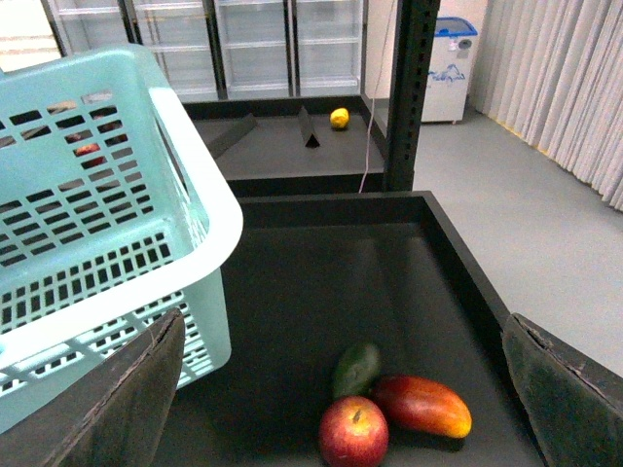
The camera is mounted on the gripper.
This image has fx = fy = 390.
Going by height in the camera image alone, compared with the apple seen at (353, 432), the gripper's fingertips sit higher.
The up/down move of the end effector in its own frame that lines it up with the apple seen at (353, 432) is 32.0 cm down.
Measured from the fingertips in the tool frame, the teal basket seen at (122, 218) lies 21.7 cm to the left, 12.3 cm down and 30.0 cm forward.
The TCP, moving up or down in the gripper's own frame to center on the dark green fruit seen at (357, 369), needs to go 33.0 cm down.
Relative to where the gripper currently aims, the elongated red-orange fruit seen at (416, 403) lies 11.6 cm to the right and 33.2 cm down.
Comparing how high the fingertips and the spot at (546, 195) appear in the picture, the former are lower.
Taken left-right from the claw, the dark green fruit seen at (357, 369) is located 5.1 cm to the right.
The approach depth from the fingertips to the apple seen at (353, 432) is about 18.0 cm.
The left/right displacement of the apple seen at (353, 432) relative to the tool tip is 3.7 cm to the right.
